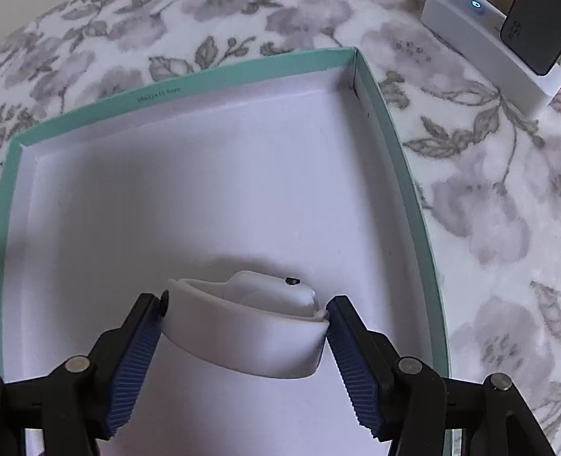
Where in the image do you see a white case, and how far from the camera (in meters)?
[250,334], 0.094 meters

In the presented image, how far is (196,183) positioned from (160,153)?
0.032m

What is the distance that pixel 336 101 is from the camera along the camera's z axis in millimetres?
181

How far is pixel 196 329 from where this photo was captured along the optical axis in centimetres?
9.7

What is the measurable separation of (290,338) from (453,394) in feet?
0.169

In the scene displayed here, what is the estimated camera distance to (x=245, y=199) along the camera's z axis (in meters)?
0.168

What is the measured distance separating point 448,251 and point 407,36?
154 millimetres

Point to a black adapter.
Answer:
[541,16]

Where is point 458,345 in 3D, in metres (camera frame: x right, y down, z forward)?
(0.089, 0.058, 0.139)

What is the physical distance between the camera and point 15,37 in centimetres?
26.2

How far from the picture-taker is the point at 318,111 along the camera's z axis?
180 millimetres

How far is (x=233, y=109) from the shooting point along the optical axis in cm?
18.4

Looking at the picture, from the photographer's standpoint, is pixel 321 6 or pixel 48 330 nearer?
pixel 48 330

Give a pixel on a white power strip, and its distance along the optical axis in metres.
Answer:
[487,43], 0.165 metres

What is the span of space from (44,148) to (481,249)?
27.9 cm

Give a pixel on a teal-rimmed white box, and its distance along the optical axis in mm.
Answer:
(401,156), 138 mm

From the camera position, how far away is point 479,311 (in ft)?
0.468

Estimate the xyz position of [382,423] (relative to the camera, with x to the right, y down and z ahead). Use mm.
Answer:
(25, 46, 66)

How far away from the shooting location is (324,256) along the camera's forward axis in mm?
156

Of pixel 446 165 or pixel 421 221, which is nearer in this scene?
pixel 421 221

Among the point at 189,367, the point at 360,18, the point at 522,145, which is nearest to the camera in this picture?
the point at 189,367
